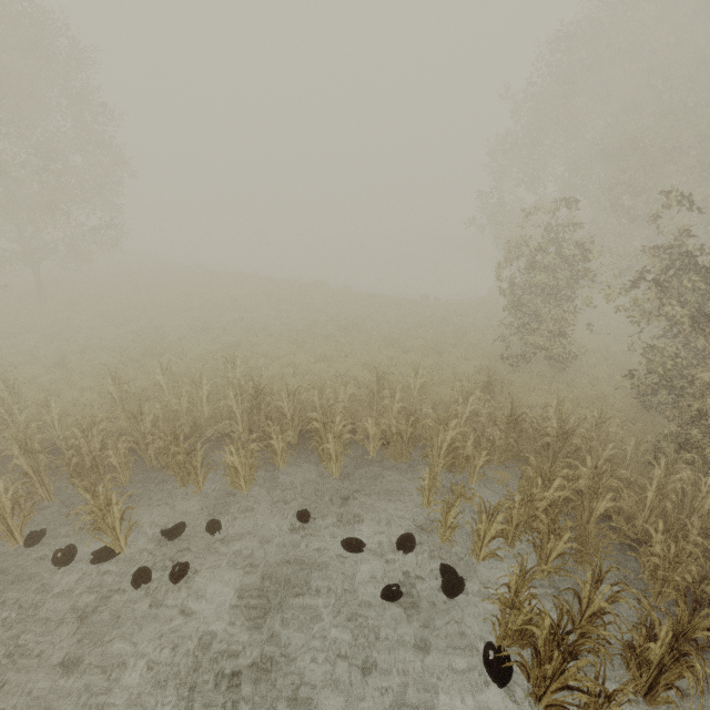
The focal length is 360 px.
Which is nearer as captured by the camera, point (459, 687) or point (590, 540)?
point (459, 687)

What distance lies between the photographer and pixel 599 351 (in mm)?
14562

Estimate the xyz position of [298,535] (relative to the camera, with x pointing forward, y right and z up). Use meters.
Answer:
(7.08, -1.12, -3.60)

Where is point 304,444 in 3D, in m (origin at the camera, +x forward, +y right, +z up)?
(9.53, -1.36, -2.40)

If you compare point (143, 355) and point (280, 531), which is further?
point (143, 355)

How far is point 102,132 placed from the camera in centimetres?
1859

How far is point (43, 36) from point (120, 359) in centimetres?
1429

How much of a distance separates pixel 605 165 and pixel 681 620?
756 inches

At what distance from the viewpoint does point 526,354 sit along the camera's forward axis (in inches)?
482

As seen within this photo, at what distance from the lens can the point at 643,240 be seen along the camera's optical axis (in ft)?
66.1

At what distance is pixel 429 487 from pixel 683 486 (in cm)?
476

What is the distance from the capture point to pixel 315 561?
6594 millimetres

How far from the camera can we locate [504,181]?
21.0 m

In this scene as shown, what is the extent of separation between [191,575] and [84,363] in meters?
9.65

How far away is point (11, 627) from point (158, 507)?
2544 millimetres

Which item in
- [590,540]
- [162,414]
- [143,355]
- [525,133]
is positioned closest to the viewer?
[590,540]

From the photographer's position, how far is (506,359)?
12539 mm

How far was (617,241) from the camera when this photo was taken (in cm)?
1900

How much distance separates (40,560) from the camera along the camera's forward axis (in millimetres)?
6434

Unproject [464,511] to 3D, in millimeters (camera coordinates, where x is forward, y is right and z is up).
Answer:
(7695, 2369, -3403)

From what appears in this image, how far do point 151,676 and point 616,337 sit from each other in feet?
63.4

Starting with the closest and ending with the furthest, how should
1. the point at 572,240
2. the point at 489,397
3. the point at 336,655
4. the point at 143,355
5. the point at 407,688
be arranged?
the point at 407,688 < the point at 336,655 < the point at 489,397 < the point at 572,240 < the point at 143,355
